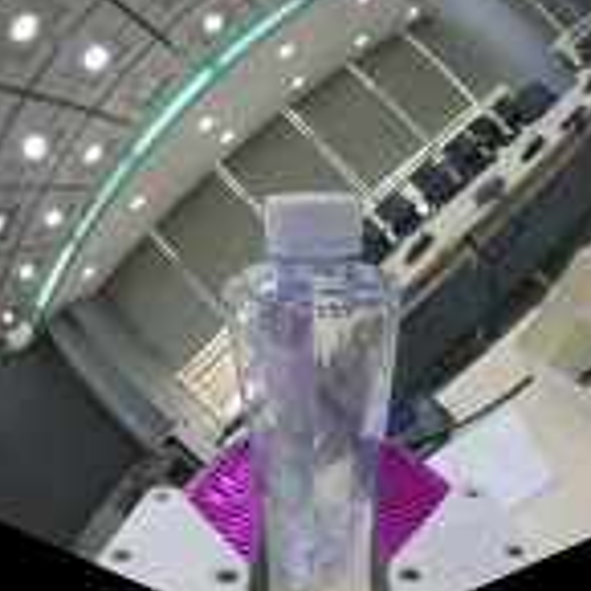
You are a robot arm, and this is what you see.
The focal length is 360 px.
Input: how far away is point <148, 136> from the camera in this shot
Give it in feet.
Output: Roughly 10 feet
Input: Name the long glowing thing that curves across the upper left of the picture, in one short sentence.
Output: It is a green-tinted light strip on the ceiling.
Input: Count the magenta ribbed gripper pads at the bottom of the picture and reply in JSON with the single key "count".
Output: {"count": 2}
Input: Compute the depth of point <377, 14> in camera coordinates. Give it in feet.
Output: Roughly 12 feet
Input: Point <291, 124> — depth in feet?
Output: Roughly 16 feet
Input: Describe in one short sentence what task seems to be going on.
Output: A gripper seems to be grasping or holding a clear plastic bottle.
